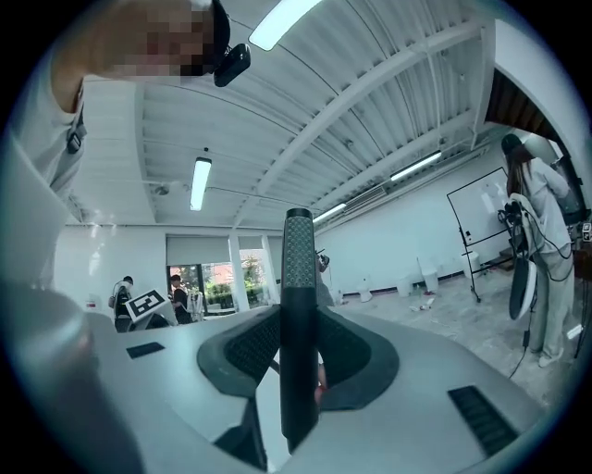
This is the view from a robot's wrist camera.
the point at [407, 255] z-depth: 3.23m
viewer distance to the point at [367, 161]: 2.39m
3D dist the point at [400, 195] to the point at [342, 183]: 1.81m
the point at [419, 279] depth estimate: 2.96m
shallower of the point at [342, 183] and the point at [270, 131]: the point at [270, 131]
depth at the point at [305, 165]: 2.26m
camera-to-point at [400, 195] distance: 3.29m
